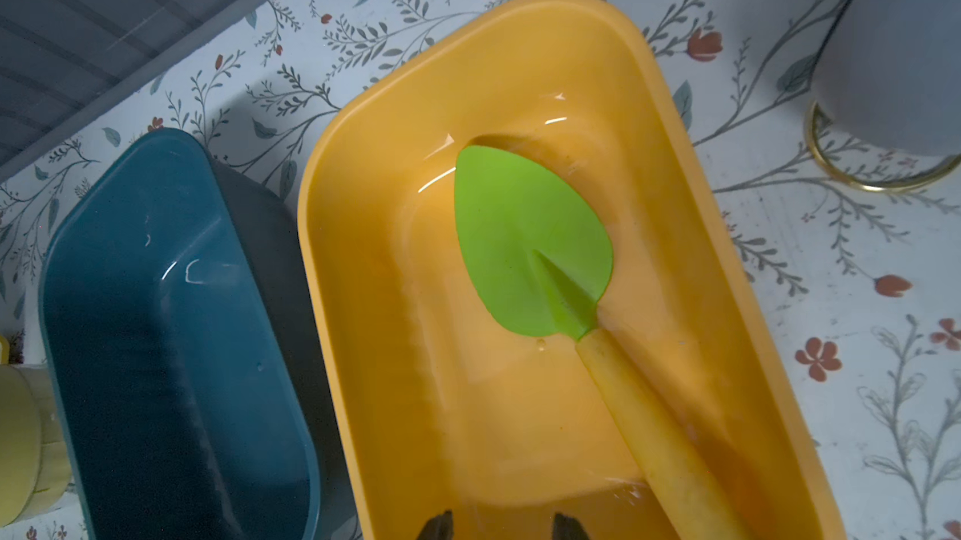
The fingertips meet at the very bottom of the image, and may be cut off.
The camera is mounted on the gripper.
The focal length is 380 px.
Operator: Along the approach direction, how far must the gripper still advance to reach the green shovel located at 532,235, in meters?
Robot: About 0.133 m.
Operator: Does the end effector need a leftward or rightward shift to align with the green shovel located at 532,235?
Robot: Right.
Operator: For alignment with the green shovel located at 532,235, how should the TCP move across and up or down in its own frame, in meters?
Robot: Right by 0.012 m, then up by 0.036 m.
